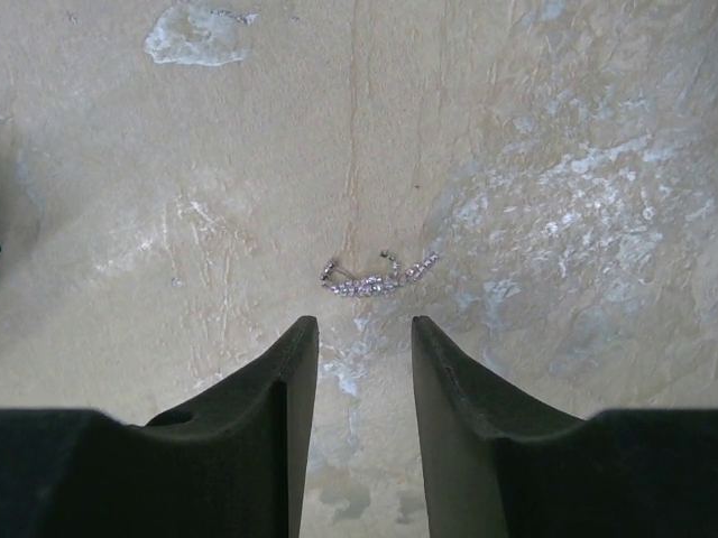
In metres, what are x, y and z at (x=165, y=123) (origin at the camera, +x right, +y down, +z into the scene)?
(-0.065, -0.049, 0.166)

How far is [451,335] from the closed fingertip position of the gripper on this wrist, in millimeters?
46

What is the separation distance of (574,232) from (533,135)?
3.7 cm

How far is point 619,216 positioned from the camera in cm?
16.3

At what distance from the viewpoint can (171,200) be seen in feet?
0.570

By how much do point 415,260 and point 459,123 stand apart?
0.048 m

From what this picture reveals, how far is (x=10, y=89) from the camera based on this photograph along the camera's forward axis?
167 mm

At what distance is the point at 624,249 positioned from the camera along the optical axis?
0.166 meters

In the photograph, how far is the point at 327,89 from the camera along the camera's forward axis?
0.521 feet

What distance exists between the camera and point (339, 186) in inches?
6.61

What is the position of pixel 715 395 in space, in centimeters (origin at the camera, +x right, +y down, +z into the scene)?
(13.6, 4.8, 18.0)

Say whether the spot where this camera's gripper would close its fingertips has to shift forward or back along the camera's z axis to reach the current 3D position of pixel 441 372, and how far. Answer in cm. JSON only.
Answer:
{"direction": "back", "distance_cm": 5.3}

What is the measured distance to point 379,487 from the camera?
20.4 centimetres

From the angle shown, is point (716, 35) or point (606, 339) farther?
point (606, 339)

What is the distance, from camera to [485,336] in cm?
18.0

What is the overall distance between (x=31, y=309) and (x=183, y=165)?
0.287 feet

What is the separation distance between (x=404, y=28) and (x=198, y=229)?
3.82 inches

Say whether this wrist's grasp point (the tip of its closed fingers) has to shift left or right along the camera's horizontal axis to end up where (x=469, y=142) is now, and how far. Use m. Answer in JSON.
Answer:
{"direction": "right", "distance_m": 0.035}

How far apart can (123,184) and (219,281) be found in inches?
1.87

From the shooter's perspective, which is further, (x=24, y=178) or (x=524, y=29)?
(x=24, y=178)

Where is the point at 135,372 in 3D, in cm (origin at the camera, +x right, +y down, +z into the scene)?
(-9.0, 4.2, 19.6)

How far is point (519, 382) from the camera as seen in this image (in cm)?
18.5

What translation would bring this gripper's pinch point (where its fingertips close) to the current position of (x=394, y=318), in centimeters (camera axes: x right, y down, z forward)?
(1.2, 0.1, 3.1)

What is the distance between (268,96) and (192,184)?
1.60 inches
